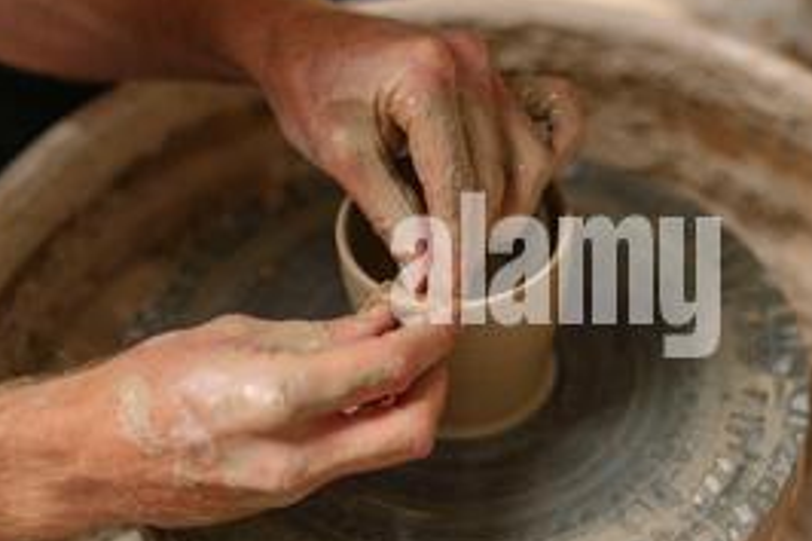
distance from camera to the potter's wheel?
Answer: about 1045 millimetres
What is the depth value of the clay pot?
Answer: about 1030 millimetres
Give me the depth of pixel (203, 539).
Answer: about 1021 millimetres
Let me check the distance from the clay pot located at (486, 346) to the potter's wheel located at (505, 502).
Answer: about 71 millimetres
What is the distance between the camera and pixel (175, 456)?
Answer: about 938 millimetres
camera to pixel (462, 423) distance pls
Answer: about 1073 millimetres
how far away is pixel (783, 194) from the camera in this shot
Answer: about 1230 millimetres
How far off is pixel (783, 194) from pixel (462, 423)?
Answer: about 250 millimetres
